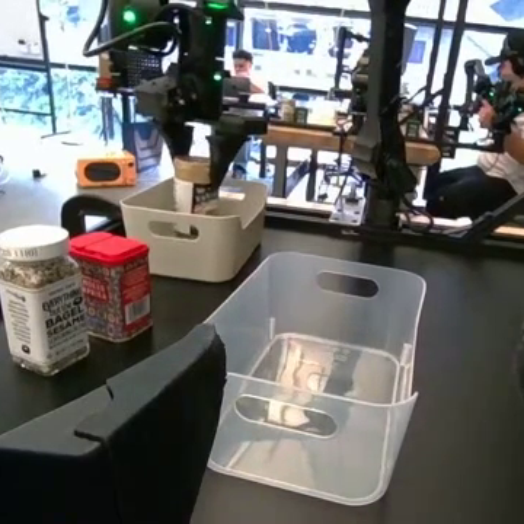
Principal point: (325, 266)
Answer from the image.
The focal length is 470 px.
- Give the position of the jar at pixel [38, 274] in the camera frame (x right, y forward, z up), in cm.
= (-21.5, 35.1, -0.5)
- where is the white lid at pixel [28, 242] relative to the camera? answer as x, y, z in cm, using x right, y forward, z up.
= (-22.1, 34.8, 1.8)
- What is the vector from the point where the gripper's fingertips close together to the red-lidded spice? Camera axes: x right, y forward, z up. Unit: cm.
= (-19.7, 29.7, 2.9)
